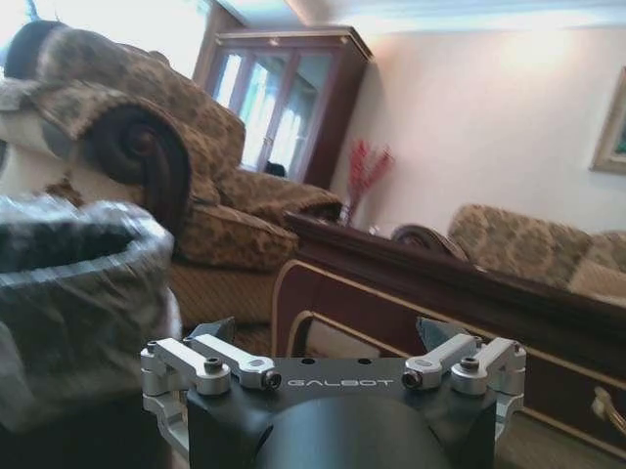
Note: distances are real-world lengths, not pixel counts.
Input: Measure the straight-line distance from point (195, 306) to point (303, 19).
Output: Straight line: 317.9 centimetres.
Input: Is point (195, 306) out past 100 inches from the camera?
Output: Nope.
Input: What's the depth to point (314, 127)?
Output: Point (314, 127) sits about 301.3 centimetres away.
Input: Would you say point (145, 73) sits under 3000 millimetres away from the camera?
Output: Yep.
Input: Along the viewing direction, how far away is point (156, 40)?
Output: About 346.3 centimetres from the camera.
